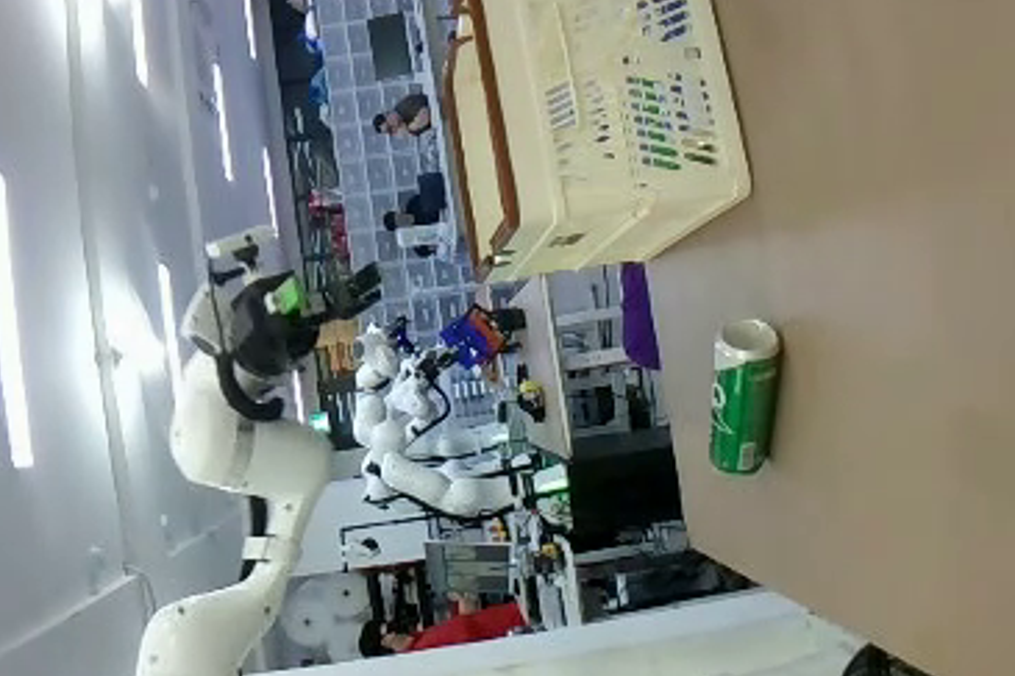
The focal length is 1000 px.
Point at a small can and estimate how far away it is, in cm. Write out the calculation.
Position in the image: (746, 401)
Endpoints: (741, 475), (749, 322)
Span in the image = √((749 − 741)² + (475 − 322)²) = 153 px
Physical span ≈ 13.3 cm
Depth = focal length × physical span ÷ span in the image = 1000 × 13.3 ÷ 153 = 86.9 cm
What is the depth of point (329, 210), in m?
5.445
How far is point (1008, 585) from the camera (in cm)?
48.1
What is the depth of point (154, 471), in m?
4.009
